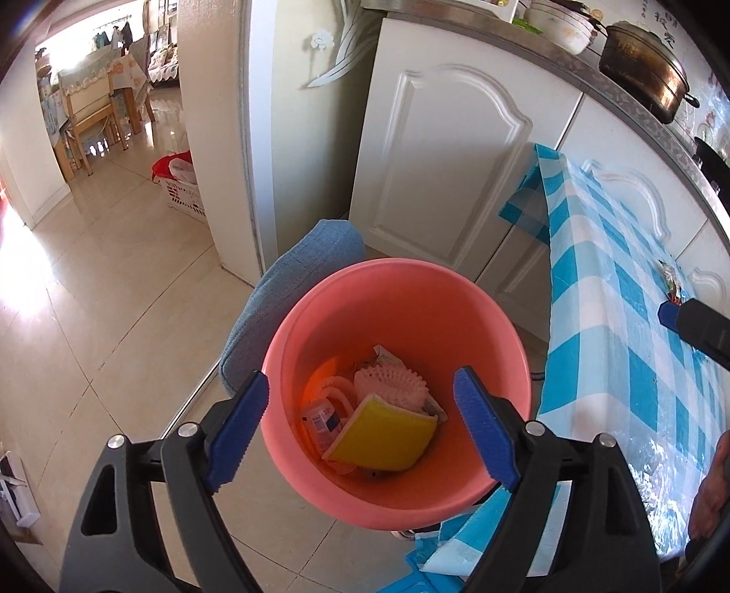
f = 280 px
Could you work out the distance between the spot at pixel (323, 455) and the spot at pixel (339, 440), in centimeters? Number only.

3.1

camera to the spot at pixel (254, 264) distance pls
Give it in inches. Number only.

25.7

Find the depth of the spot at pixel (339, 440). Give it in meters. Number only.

0.263

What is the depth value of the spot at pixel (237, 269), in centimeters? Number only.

75.9

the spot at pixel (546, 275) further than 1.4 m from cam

No.

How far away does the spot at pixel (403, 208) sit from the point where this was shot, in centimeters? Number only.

67.3

